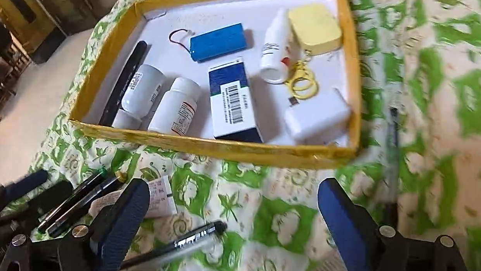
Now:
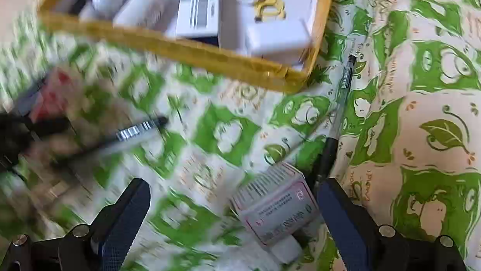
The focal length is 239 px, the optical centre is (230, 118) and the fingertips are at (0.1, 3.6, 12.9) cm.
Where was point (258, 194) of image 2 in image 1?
out of view
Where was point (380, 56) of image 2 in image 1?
[420, 103]
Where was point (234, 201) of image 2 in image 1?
out of view
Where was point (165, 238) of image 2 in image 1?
out of view
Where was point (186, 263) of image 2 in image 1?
out of view
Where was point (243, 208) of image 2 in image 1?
out of view
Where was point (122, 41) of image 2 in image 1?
[161, 145]
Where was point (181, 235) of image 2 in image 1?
out of view
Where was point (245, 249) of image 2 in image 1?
out of view
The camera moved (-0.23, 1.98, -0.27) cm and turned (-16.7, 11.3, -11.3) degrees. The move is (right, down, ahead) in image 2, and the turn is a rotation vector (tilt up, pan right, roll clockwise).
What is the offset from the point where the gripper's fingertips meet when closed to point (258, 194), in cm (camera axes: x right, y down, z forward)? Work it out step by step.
Match in image 1: out of view, so can't triangulate
Depth ≈ 14.0 cm
Right of the camera ≈ 1.7 cm
Down from the camera ≈ 4.7 cm
Offset = (right, down, depth) - fingertips = (1.7, 4.7, 14.0) - (0.1, 3.6, 12.9) = (1.6, 1.1, 1.1) cm
Would closing now pinch that exact spot? maybe
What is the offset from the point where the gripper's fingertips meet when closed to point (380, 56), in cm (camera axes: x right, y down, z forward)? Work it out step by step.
Match in image 1: (420, 103)
Lens distortion: too large to triangulate
Depth ≈ 14.9 cm
Right of the camera ≈ 11.2 cm
Down from the camera ≈ -4.6 cm
Offset = (right, down, depth) - fingertips = (11.2, -4.6, 14.9) - (0.1, 3.6, 12.9) = (11.1, -8.2, 2.0) cm
Would closing now pinch that exact spot? no
